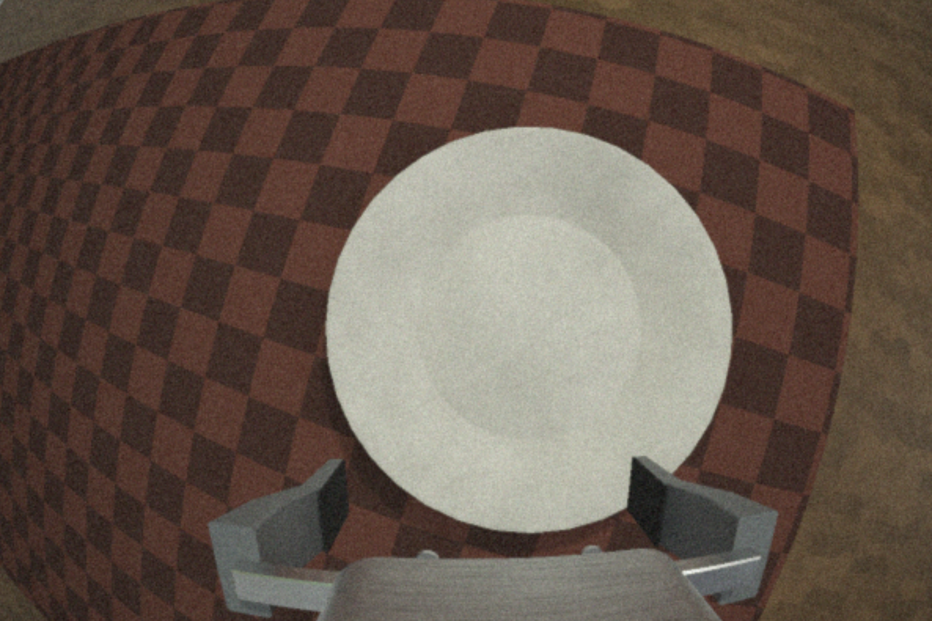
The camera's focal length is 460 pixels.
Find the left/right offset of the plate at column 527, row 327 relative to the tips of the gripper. Right: 0.023 m.
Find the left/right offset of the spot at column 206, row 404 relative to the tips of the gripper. Left: 0.174 m.
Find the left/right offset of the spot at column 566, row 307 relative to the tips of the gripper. Right: 0.044 m.
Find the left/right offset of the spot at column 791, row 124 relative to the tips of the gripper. Right: 0.203 m.
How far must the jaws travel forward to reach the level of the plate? 0.086 m.
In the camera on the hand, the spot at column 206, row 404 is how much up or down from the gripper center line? Up: 0.001 m.
